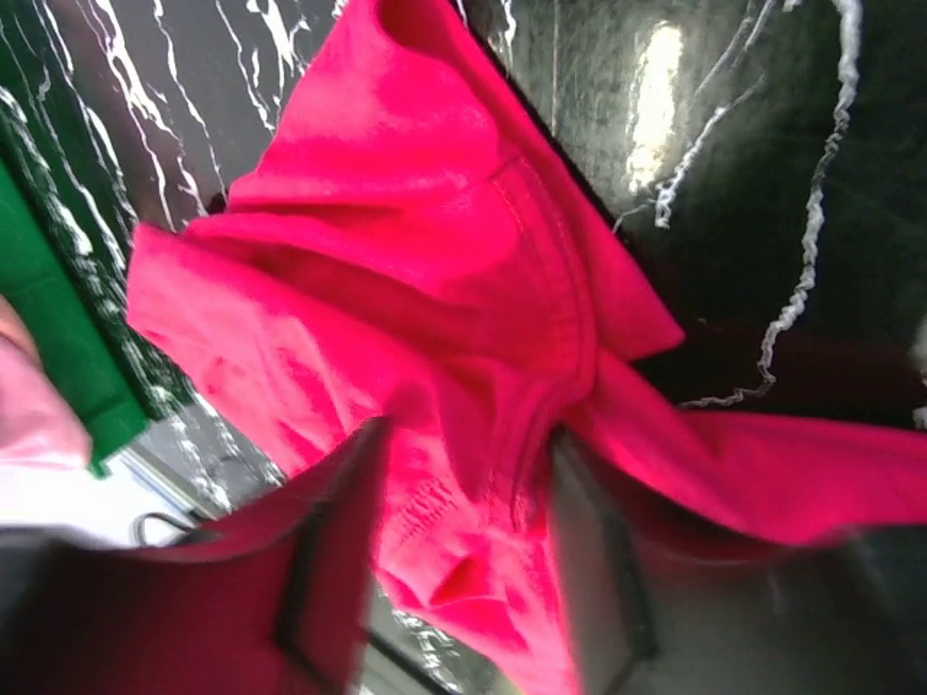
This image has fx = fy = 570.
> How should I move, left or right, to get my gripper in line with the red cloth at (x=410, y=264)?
Left
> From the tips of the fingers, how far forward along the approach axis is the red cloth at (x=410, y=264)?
3.1 centimeters
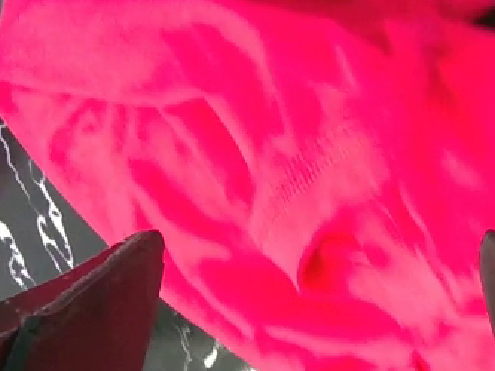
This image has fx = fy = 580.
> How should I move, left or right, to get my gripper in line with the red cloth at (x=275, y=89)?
Left
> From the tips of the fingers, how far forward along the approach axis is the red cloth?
7.0 centimeters
